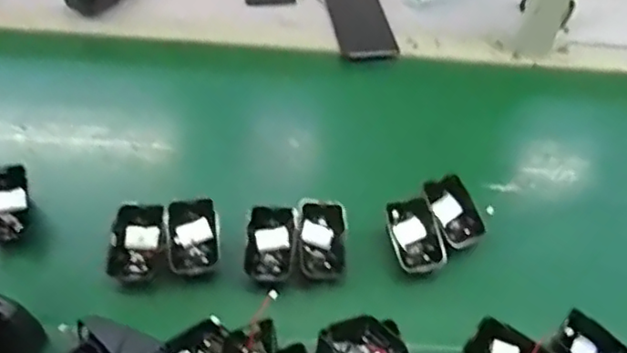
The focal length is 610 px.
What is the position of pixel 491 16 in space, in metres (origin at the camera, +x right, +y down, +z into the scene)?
(0.258, -0.230, 0.888)

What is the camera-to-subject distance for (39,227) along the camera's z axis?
1.895 feet

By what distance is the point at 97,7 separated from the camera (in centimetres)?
82.2

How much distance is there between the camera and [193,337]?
47.9 centimetres

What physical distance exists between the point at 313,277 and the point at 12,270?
0.915 ft

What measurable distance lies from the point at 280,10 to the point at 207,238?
0.42 metres

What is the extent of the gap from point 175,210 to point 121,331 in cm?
12.7

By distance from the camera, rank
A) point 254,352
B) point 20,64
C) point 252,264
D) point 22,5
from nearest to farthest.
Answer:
point 254,352, point 252,264, point 20,64, point 22,5

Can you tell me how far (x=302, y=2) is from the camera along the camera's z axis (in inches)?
34.30

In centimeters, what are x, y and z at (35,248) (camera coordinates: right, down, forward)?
(-25.7, 6.7, 57.5)

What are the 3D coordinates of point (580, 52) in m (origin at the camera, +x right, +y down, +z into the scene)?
(0.351, -0.162, 0.797)

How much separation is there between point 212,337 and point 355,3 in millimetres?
544

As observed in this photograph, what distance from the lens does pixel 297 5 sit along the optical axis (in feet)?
2.85

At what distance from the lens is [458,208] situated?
59.6cm

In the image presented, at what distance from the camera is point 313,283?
0.54 m

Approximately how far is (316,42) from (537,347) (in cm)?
55.2

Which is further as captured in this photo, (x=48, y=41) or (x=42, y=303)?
(x=48, y=41)

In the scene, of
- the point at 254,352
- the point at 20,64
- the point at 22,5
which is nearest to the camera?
the point at 254,352

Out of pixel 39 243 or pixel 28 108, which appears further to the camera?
pixel 28 108

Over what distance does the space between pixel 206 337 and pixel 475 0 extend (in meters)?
0.64

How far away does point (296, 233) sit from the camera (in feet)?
1.79

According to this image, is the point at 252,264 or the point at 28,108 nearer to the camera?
the point at 252,264

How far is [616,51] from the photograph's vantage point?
82.9cm
